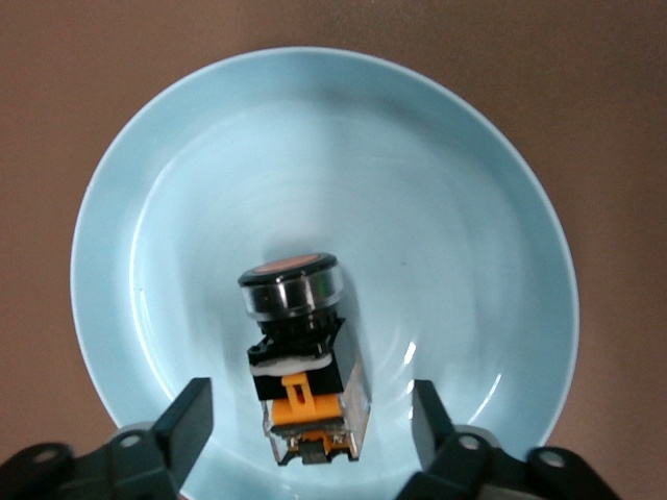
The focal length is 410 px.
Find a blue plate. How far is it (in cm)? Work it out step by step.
Location: (469, 208)
Edge pixels: (71, 273), (574, 273)
Apparent span = 574 - 71 = 503 px
Physical span ≈ 18.2 cm
Depth = focal length * physical span / apparent span = 410 * 18.2 / 503 = 14.8 cm
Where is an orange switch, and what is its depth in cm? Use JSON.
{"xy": [300, 359], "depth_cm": 12.3}
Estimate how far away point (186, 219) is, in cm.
16.1
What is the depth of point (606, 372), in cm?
14.4
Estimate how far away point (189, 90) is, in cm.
13.8
